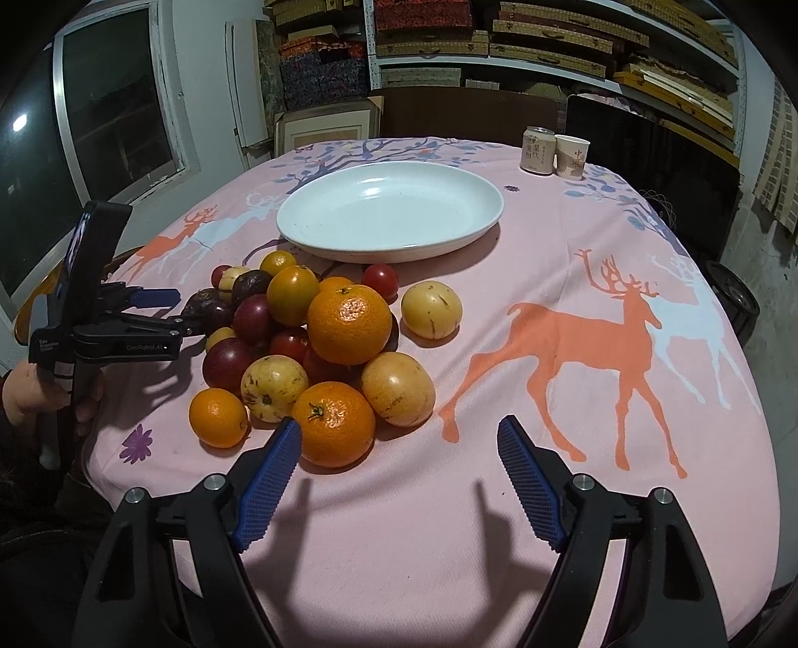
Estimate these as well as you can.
Q1. Which side edge of the image is the paper cup close to, right or left?
A1. right

Q2. Putting the small orange at (336, 419) and the paper cup in a lunchbox without changing their sideways order in the image, on which side does the small orange at (336, 419) end up: left or right?
A2. left

Q3. If the camera moved only as far as the paper cup is away, would it still fall short of the large orange at (350, 318)?
A3. no

Q4. Suppose a sound pulse were emitted from the camera. Which would it hit later, the small orange at (336, 419) or the paper cup?
A4. the paper cup

Q5. If the robot collected items in top-down order as shown in the photo, which of the large orange at (350, 318) or the paper cup would be collected earlier?
A5. the paper cup

Q6. In a NumPy image array indexed as img[row, col] with row 0 at the top, is the row index of the paper cup smaller than that of the large orange at (350, 318)?
A6. yes

